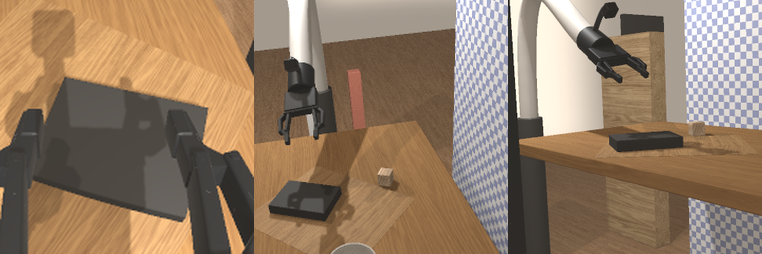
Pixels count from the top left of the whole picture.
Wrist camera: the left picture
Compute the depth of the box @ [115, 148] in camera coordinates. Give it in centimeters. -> Around 29.5 centimeters.
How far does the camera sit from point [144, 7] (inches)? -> Estimated at 15.8 inches.
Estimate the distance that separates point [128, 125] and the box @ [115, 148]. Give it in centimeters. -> roughly 2.5 centimeters
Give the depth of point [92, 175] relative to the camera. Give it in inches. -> Somewhere near 11.2 inches.
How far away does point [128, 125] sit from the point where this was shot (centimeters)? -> Roughly 30.4 centimeters.
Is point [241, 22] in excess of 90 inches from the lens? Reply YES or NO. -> NO
